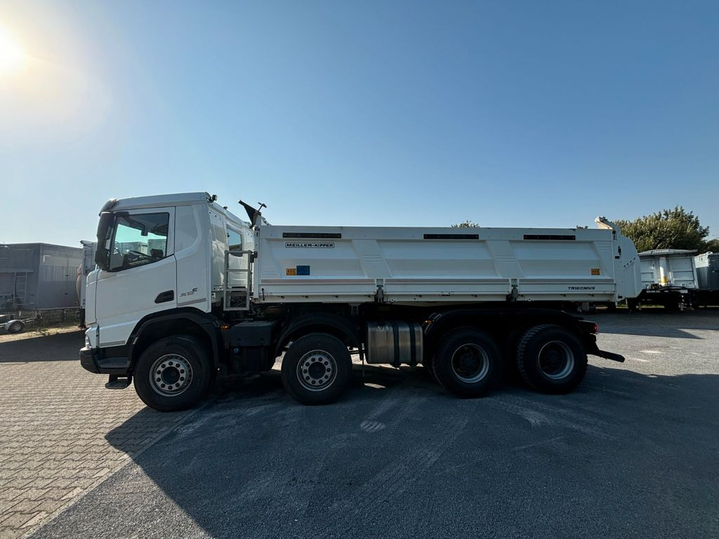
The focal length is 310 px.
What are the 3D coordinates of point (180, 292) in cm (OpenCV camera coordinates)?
(-271, 35, 473)

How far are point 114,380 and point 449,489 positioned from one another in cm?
488

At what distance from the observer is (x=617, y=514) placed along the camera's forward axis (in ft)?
8.03

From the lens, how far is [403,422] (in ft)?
13.6

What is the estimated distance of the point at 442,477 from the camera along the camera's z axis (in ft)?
9.66

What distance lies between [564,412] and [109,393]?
7476mm

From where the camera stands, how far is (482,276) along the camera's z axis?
5273 millimetres

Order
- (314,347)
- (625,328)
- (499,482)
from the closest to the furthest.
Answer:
(499,482), (314,347), (625,328)

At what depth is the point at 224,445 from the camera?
364 cm

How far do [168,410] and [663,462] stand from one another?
609 cm

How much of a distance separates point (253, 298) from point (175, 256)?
52.0 inches

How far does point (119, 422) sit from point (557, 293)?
7064 millimetres

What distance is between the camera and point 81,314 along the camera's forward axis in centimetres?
1071

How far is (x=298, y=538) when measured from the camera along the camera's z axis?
88.8 inches

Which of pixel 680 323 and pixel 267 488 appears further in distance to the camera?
pixel 680 323

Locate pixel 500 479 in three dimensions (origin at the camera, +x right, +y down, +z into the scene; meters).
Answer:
(1.31, 1.95, 2.89)

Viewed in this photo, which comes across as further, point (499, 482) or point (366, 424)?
point (366, 424)

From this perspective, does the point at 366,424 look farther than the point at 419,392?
No

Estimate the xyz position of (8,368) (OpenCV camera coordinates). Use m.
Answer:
(-8.42, 2.39, 7.50)

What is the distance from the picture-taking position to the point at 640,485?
2801 millimetres

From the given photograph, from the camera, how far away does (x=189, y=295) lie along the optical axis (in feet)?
15.6

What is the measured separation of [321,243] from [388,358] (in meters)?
2.17

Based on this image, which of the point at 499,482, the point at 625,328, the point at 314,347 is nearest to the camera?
the point at 499,482
